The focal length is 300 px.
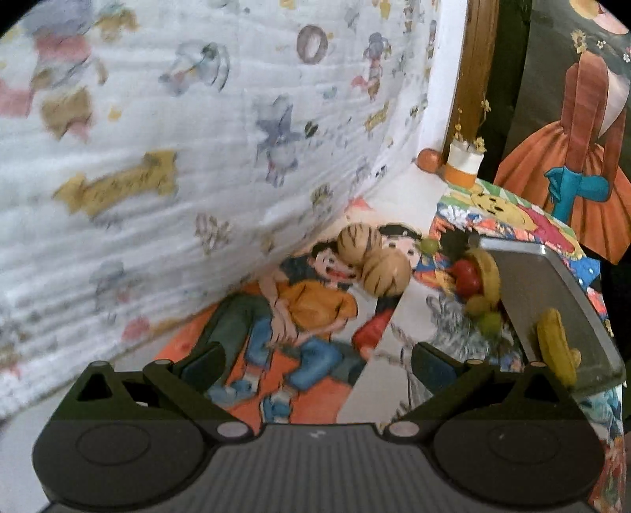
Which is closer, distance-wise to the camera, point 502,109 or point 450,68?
point 450,68

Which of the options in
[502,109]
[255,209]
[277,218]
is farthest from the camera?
[502,109]

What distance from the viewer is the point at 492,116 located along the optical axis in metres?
0.700

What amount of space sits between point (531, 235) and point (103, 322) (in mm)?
631

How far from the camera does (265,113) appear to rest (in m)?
0.181

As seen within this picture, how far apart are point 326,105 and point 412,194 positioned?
361mm

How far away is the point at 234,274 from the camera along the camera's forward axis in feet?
0.788

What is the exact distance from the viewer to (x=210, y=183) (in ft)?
0.573

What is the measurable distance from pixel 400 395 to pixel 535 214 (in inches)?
25.18

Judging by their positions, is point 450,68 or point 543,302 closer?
point 543,302

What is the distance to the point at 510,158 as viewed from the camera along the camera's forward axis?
0.737m

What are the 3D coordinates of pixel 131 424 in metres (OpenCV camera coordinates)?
(-0.044, 0.036, 0.052)

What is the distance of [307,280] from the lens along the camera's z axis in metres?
0.318

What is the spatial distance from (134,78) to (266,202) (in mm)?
146

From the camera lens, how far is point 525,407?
5.5cm

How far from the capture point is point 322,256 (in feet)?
1.167

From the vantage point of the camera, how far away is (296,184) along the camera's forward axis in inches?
9.95

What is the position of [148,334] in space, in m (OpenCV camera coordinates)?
(-0.127, 0.046, 0.190)

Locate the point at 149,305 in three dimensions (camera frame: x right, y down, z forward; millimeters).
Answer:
(-118, 22, 179)

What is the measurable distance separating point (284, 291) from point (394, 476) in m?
0.261

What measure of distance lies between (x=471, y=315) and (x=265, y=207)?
0.806 ft

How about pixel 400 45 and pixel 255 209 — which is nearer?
pixel 255 209

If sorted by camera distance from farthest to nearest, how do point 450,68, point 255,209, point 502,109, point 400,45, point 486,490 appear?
point 502,109 → point 450,68 → point 400,45 → point 255,209 → point 486,490
